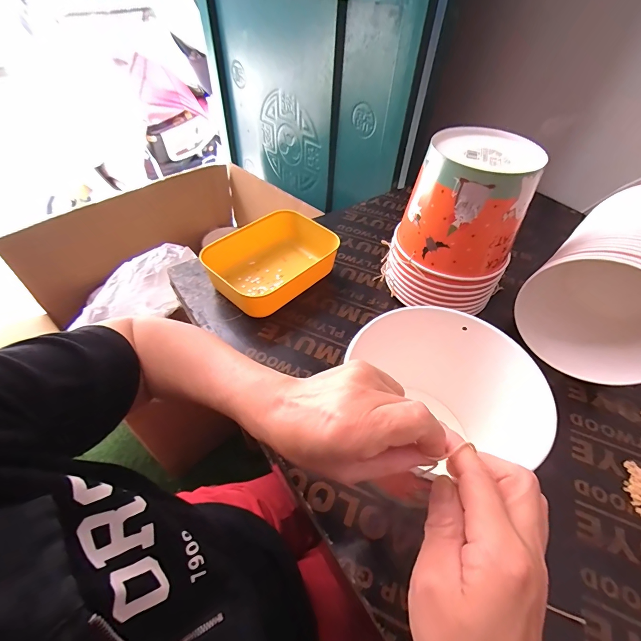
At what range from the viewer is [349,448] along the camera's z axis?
0.604 feet

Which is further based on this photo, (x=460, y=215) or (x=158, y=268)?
(x=158, y=268)

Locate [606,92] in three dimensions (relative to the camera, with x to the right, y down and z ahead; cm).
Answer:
(64.0, -51.0, 74.8)

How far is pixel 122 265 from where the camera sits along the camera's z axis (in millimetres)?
634

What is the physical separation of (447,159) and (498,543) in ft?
1.248

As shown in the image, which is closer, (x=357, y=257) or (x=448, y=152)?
(x=448, y=152)

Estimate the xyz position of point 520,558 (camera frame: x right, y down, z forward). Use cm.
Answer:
(9.6, 11.4, 16.1)

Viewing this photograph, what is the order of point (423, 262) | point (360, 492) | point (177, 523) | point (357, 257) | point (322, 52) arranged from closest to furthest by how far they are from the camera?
point (177, 523) → point (360, 492) → point (423, 262) → point (357, 257) → point (322, 52)

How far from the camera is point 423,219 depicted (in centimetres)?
42.6

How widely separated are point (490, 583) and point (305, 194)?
99.8cm

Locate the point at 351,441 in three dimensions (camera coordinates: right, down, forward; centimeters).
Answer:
(1.7, 6.7, 18.4)

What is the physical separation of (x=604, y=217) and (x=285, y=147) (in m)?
0.805

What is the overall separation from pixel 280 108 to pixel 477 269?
29.81 inches

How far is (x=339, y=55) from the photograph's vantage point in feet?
2.298

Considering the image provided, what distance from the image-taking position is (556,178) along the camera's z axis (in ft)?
2.852

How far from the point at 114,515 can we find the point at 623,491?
0.474m

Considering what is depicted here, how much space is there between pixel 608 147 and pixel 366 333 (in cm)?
93.0

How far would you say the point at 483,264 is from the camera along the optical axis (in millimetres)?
429

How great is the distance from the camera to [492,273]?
0.453m

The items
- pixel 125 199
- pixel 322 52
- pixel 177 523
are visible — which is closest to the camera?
pixel 177 523

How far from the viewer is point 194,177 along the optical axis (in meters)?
1.090

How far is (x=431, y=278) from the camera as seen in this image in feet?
1.486

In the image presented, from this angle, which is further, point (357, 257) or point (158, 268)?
point (158, 268)
